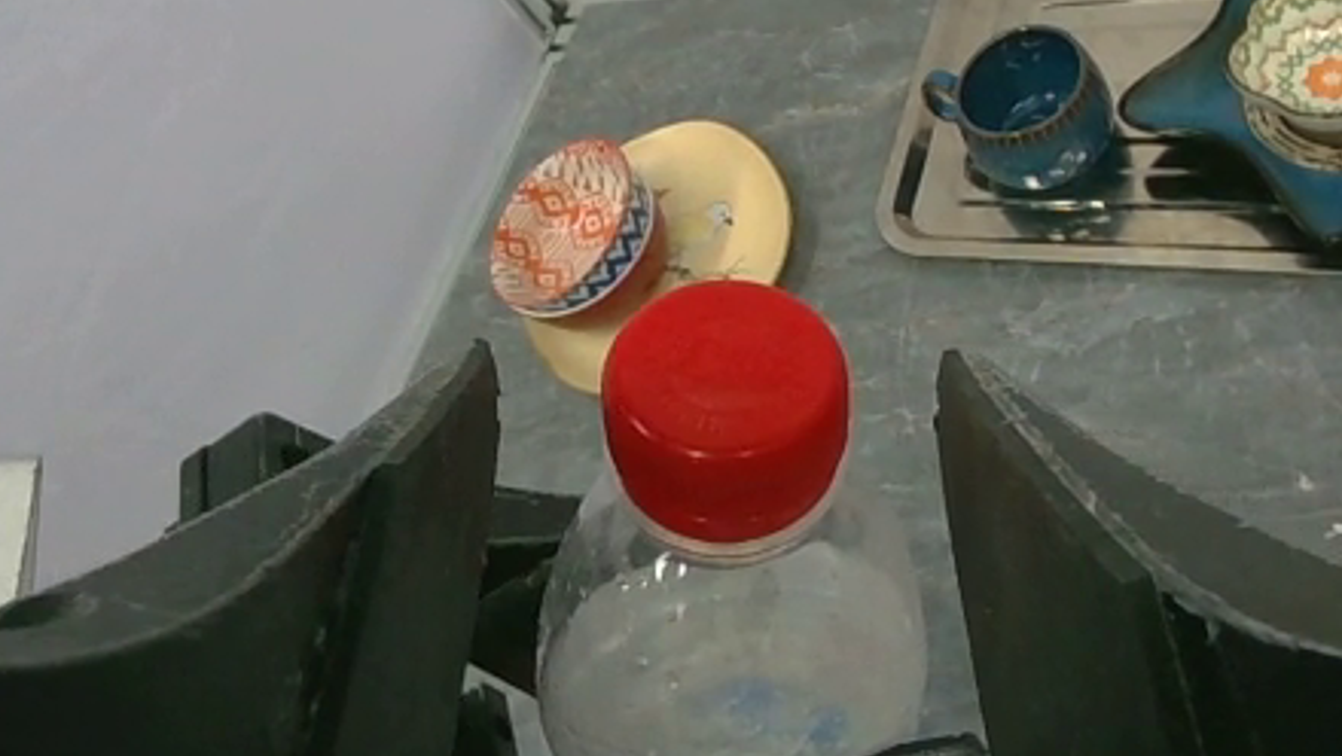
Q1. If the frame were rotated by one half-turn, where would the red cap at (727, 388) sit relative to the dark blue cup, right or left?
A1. right

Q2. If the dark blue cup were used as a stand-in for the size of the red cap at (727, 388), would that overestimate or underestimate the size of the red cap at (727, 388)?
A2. overestimate

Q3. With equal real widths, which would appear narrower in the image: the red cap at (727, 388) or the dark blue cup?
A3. the dark blue cup

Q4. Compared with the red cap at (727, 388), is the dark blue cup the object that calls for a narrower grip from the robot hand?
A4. no

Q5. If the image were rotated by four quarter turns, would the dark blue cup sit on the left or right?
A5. right

